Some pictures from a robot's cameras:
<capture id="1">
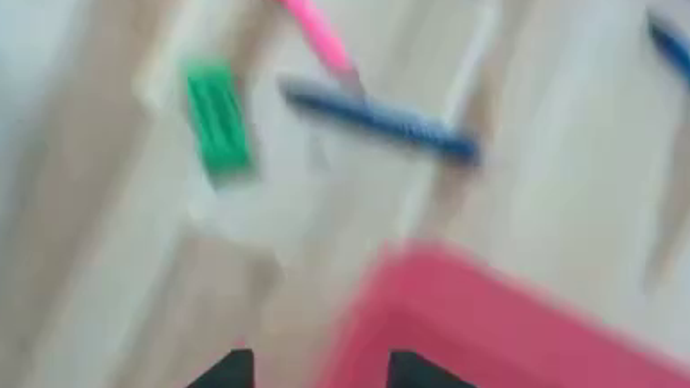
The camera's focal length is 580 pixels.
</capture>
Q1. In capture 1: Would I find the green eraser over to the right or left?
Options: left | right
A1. left

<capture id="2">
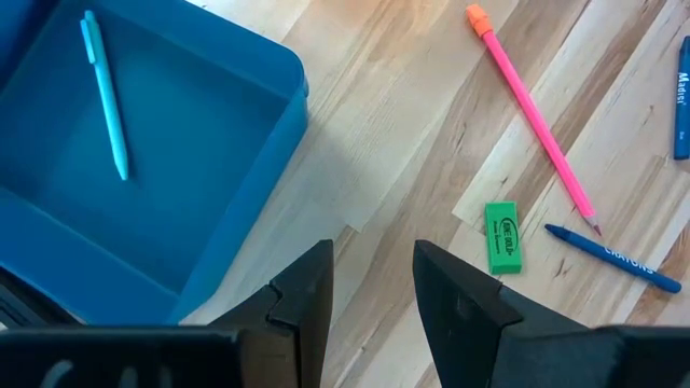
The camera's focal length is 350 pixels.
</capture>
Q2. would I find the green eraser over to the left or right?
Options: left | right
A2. right

